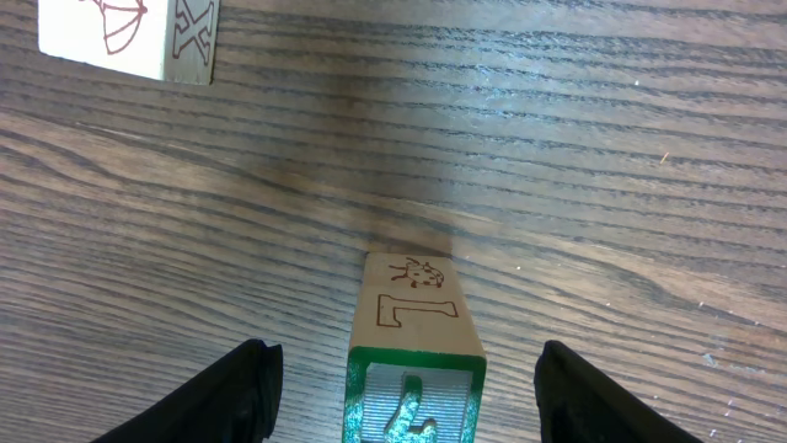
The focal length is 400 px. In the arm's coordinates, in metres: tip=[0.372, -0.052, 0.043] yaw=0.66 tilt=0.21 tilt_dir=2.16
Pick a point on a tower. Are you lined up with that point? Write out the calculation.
Tower: at (412, 325)
Going straight down, the gripper lands at: (391, 363)
Gap right in the picture: about 0.005 m
Gap up in the picture: about 0.010 m
Picture right, in the arm's axes = (cos(yaw), sin(yaw)) = (cos(0.66), sin(0.66)) = (0.790, 0.613)
Picture up, in the arm's axes = (-sin(yaw), cos(yaw)) = (-0.613, 0.790)
Move = gap right * picture right + gap up * picture up = 0.005 * (0.790, 0.613) + 0.010 * (-0.613, 0.790) = (-0.002, 0.011) m
Target = tip + move = (0.372, -0.052) + (-0.002, 0.011) = (0.370, -0.041) m
Distance to move = sqrt((-0.002)^2 + 0.011^2) = 0.011 m
Lined up (within 0.02 m)? 0.011 < 0.02, so yes
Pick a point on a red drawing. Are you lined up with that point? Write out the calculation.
Red drawing: at (129, 38)
Going straight down, the gripper lands at: (391, 363)
Gap right in the picture: about -0.062 m
Gap up in the picture: about 0.075 m
Picture right, in the arm's axes = (cos(yaw), sin(yaw)) = (cos(0.66), sin(0.66)) = (0.790, 0.613)
Picture up, in the arm's axes = (-sin(yaw), cos(yaw)) = (-0.613, 0.790)
Move = gap right * picture right + gap up * picture up = -0.062 * (0.790, 0.613) + 0.075 * (-0.613, 0.790) = (-0.095, 0.021) m
Target = tip + move = (0.372, -0.052) + (-0.095, 0.021) = (0.277, -0.031) m
Distance to move = sqrt((-0.095)^2 + 0.021^2) = 0.097 m
Lined up (within 0.02 m)? 0.097 >= 0.02, so no
